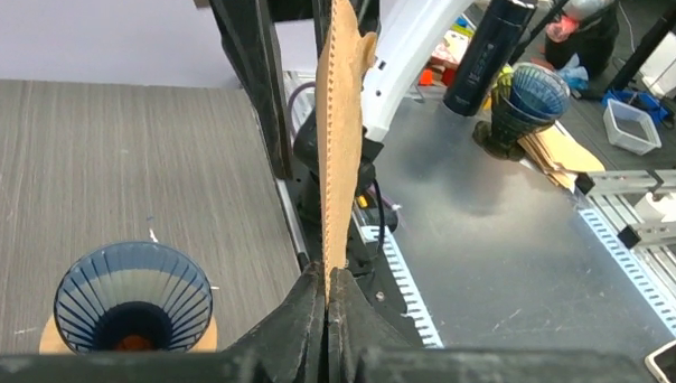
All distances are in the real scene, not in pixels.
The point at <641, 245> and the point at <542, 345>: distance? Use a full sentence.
The point at <641, 245> and the point at <542, 345> are 29.8 cm apart.
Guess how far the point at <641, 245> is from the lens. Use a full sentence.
The point at <641, 245> appears at a camera distance of 72.8 cm.
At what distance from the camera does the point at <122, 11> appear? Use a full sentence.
From the look of it, the point at <122, 11> is 65.9 cm from the camera.
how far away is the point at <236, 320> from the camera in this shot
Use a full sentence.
From where the picture was taken, the point at <236, 320> is about 47.9 cm away.
